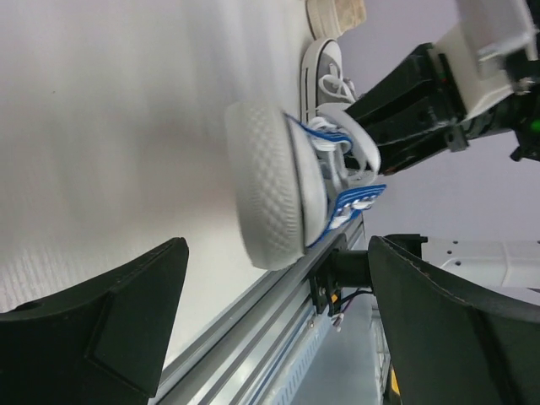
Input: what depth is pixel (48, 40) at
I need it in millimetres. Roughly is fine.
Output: about 164 millimetres
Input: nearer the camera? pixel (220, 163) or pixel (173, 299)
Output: pixel (173, 299)
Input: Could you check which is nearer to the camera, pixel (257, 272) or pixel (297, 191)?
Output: pixel (297, 191)
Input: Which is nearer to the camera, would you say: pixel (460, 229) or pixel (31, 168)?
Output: pixel (31, 168)
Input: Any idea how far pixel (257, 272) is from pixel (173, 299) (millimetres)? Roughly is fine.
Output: about 220 millimetres
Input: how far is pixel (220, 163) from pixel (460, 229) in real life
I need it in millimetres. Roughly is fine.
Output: about 669 millimetres
